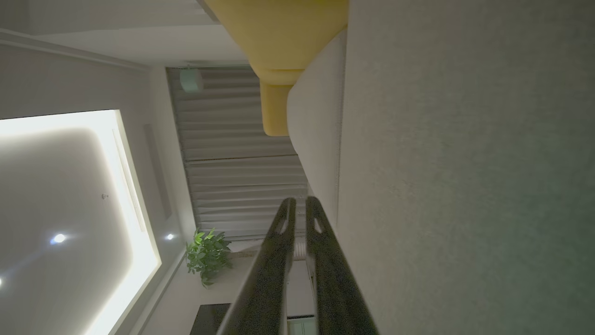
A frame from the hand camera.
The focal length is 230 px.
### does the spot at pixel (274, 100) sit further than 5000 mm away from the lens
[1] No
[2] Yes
[1]

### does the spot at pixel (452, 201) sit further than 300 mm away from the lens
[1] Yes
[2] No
[2]

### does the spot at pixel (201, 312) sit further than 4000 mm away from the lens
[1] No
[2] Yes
[1]

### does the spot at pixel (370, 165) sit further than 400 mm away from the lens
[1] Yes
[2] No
[2]

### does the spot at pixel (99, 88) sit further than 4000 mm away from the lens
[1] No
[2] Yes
[1]

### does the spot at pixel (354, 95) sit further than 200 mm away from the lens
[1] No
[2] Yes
[2]

